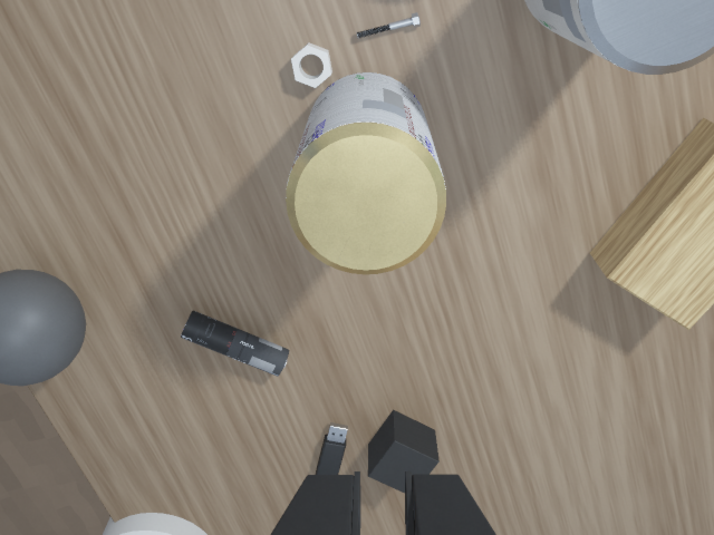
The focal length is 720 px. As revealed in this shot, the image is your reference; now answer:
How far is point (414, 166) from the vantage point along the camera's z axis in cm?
28.5

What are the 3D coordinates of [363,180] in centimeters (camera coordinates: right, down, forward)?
(0.2, -3.5, 28.8)

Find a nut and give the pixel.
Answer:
(306, 77)

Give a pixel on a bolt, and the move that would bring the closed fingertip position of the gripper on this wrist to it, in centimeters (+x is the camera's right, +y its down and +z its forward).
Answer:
[392, 26], offset (1.4, -16.0, 26.5)

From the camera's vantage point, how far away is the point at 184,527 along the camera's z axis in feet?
1.702

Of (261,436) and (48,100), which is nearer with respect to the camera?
(48,100)

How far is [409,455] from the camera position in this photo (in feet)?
1.496

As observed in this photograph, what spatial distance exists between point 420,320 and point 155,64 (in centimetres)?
21.5

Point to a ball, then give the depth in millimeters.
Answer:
[20, 327], 390 millimeters

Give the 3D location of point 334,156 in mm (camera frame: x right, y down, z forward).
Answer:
(-9, -44, 284)

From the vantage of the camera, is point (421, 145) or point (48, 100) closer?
point (421, 145)

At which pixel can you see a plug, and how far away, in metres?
(333,450), 0.484 metres

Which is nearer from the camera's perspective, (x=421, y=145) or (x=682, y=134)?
(x=421, y=145)

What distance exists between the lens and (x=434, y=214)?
293mm

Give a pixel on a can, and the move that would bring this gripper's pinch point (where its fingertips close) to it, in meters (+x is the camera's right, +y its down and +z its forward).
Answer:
[366, 177], offset (0.000, -0.070, 0.178)

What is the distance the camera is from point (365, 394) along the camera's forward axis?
477 mm

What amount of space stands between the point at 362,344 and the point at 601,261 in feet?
0.512

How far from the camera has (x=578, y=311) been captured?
1.471 ft

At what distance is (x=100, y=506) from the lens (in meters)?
1.395

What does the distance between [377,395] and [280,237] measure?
0.416 feet

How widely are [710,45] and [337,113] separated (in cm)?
14.7

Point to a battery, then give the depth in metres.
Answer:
(234, 343), 0.443 metres

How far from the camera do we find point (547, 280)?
44.0 centimetres
